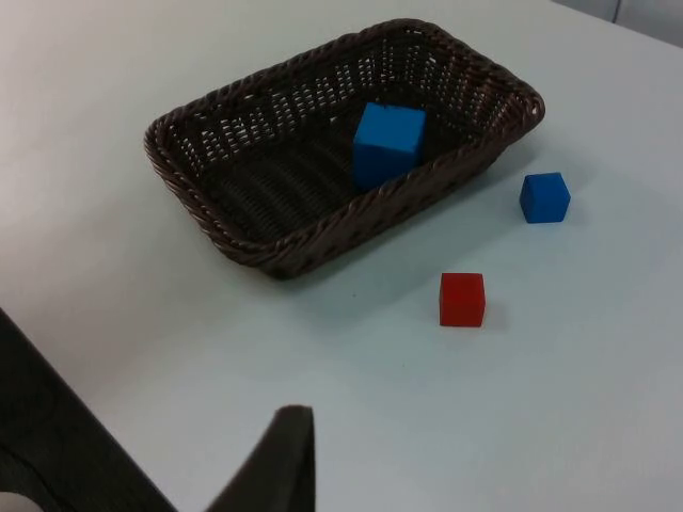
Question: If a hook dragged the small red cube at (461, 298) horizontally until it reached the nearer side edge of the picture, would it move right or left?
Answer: right

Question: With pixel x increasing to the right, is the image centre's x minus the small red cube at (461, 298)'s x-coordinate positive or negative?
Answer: negative

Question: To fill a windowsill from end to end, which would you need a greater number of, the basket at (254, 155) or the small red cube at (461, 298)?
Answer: the small red cube

